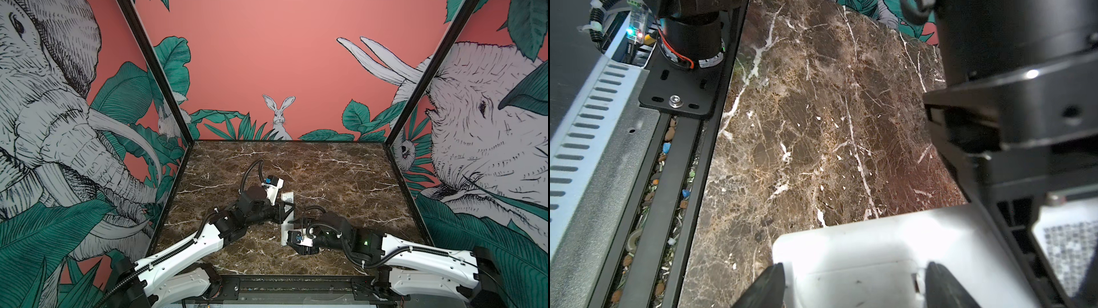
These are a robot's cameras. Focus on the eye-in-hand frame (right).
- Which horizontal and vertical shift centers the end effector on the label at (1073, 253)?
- right: 0.09 meters; up: 0.02 meters
